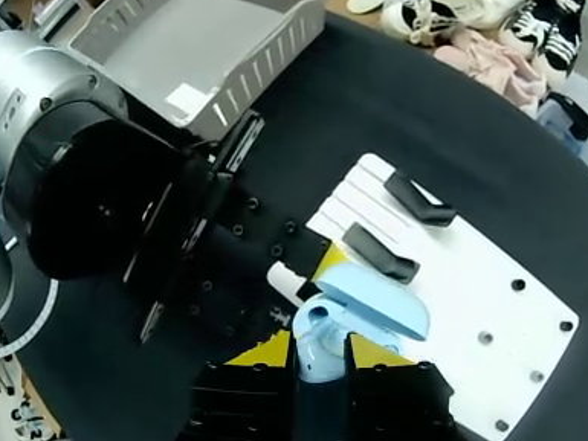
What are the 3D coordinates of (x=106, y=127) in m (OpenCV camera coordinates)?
(-0.067, -0.032, 0.096)

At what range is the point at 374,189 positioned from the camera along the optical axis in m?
0.30

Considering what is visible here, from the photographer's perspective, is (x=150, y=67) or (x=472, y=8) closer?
(x=150, y=67)

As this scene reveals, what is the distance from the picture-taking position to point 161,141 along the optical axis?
0.427ft

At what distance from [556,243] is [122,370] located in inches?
19.72

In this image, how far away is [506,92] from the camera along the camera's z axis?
49.0 cm

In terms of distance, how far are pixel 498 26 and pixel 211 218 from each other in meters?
0.85

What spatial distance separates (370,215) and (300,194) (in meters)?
0.07

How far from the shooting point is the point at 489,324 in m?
0.25

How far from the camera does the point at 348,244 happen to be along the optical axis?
0.881 feet

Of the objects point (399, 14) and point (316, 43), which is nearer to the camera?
point (316, 43)

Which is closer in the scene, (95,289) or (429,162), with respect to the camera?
(429,162)

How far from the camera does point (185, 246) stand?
0.483ft

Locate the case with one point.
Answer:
(323, 331)

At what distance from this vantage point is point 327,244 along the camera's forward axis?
0.14m

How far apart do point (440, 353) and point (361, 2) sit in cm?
78.1

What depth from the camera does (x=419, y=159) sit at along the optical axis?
1.005 ft

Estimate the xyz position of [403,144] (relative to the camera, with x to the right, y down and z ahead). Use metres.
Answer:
(0.113, -0.079, 0.313)
